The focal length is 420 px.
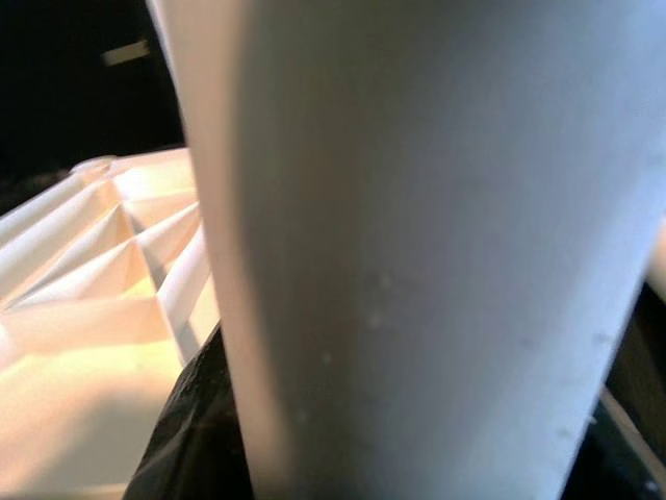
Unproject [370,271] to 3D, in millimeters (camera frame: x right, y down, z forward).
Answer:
(4, 3, 47)

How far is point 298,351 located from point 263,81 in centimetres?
3.3

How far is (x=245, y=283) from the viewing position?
0.055 meters

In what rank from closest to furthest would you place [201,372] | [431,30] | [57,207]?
[431,30] < [201,372] < [57,207]

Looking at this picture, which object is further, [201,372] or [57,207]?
[57,207]

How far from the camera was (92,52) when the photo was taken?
78.8 centimetres

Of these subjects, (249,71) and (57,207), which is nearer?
(249,71)

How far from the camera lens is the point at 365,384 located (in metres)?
0.053

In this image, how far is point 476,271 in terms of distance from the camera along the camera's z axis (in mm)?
47

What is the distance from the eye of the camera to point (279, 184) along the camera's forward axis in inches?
1.87

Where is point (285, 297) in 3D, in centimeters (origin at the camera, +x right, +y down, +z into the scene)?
(-0.6, 0.7, 5.2)

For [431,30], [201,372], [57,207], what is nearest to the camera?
[431,30]

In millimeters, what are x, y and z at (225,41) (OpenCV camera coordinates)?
(-12, -22, 46)

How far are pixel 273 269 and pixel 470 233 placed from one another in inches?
0.93

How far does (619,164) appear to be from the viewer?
45 millimetres

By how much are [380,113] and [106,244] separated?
333 millimetres

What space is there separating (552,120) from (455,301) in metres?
0.022

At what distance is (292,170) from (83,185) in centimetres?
46.1

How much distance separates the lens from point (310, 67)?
0.042 m

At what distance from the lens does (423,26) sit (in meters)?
0.037

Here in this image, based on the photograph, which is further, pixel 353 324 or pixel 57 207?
pixel 57 207

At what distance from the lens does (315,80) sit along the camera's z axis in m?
0.042
